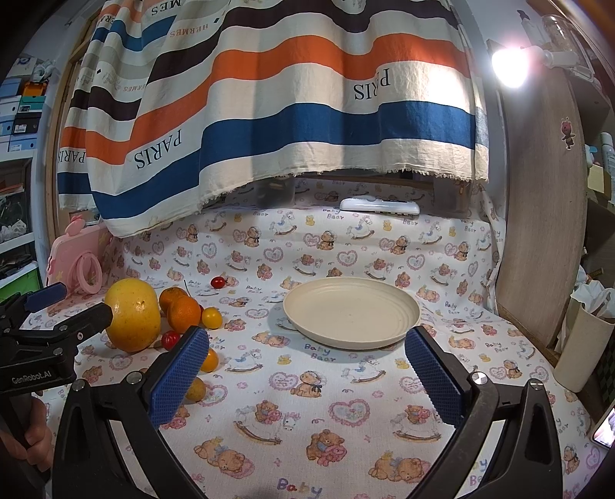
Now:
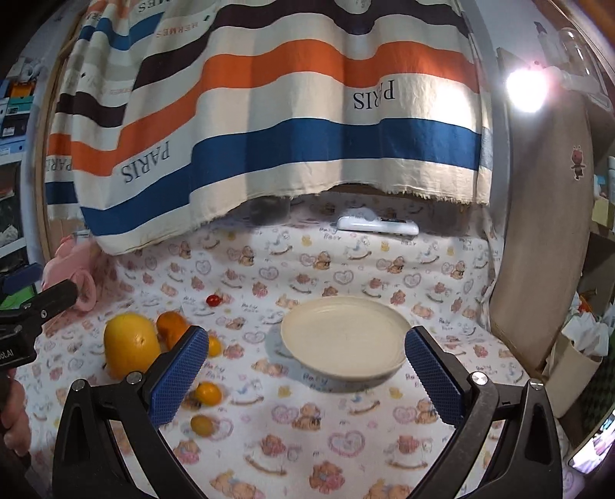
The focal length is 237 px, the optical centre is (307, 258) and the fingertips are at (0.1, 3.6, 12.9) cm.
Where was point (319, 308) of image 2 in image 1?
[322, 288]
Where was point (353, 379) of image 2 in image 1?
[357, 349]
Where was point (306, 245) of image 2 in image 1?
[310, 224]
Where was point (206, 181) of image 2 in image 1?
[214, 159]
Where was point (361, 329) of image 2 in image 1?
[365, 307]
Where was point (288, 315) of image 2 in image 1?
[292, 293]
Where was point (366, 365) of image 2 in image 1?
[371, 339]
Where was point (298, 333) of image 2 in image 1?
[301, 310]
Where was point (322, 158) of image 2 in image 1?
[323, 139]
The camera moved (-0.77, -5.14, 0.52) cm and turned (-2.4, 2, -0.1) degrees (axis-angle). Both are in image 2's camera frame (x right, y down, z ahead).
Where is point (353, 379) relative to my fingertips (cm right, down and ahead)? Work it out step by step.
Same point in image 1: (357, 349)
Lens distortion: too large to triangulate
Depth by eye: about 23.6 cm
Right of the camera: about 5.1 cm
Down from the camera: about 13.4 cm
From the fingertips = (right, down, depth) - fingertips = (5.1, 13.4, 23.6) - (0.1, 3.6, 12.9) = (5.0, 9.8, 10.7) cm
If I closed now, would that point be between the fingertips? no
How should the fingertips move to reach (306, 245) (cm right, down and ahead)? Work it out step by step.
Same point in image 1: (310, 224)
Lens distortion: small
Corrected for the turn = (310, 224) rotated by (2.4, -2, 0.1) degrees = (302, 214)
Shift in y = 214 - 245 = -31 px
Pixels from centre = 214 - 258 = -44 px
Depth = (focal length * move down - pixels from centre * move ahead) / shift = (237 * (-5.14) - (-44) * 0.52) / (-31) = (-1218.18 - (-22.88)) / (-31) = -1195.3 / (-31) = 38.6 cm
Right of the camera: about -0.2 cm
Down from the camera: about -2.3 cm
From the fingertips = (right, down, depth) - fingertips = (-0.2, -2.3, 38.6) - (0.1, 3.6, 12.9) = (-0.3, -5.9, 25.7) cm
If I closed now, would that point be between the fingertips? no
